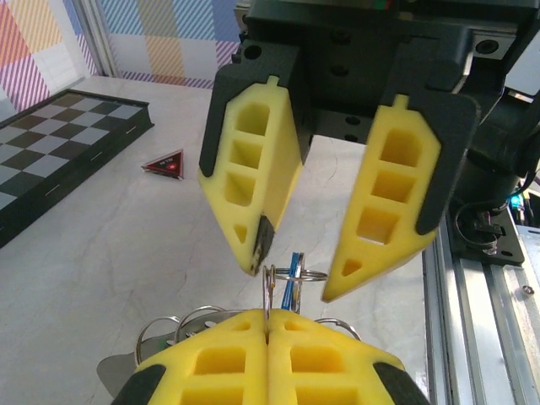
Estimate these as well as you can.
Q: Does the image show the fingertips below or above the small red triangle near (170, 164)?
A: below
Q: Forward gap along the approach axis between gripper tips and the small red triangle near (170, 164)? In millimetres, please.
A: 387mm
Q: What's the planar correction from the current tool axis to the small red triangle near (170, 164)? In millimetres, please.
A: 137mm left and 87mm down
